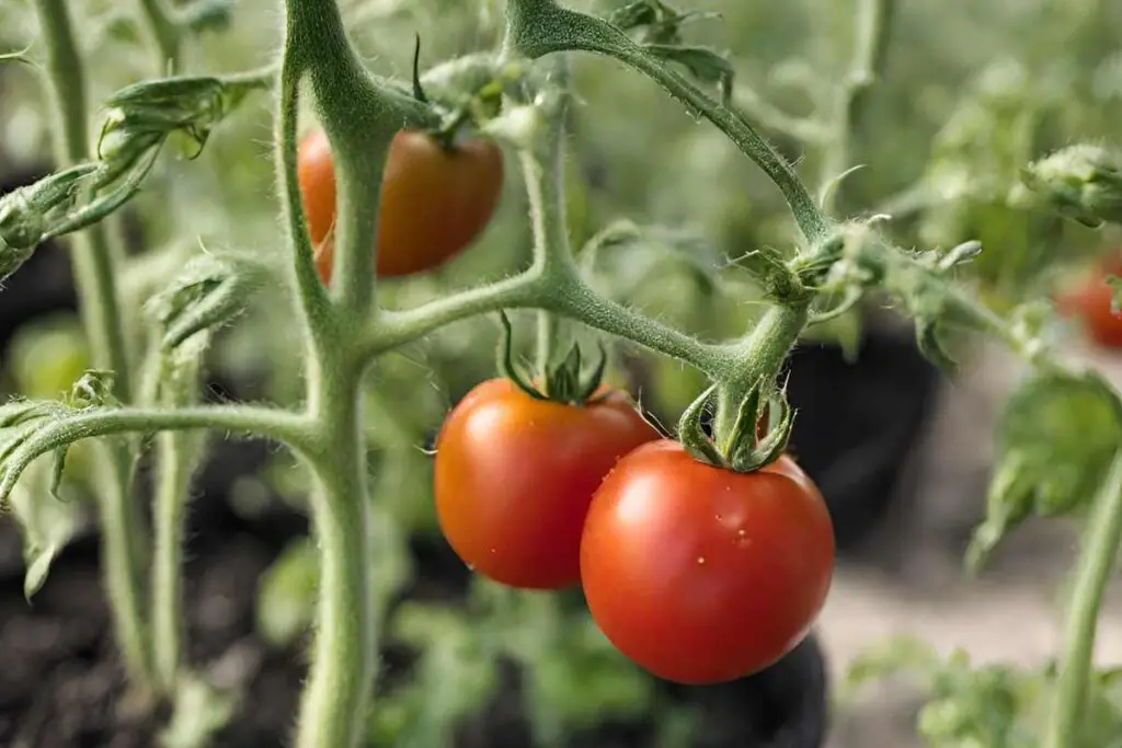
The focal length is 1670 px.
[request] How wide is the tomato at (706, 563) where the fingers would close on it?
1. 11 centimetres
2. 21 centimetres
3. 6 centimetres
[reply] 3
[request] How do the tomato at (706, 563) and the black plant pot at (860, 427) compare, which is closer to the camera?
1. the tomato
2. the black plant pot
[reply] 1
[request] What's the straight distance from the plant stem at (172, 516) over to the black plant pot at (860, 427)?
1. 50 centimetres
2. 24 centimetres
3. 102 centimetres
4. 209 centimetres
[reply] 1
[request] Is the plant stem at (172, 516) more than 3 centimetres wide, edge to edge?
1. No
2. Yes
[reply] 1
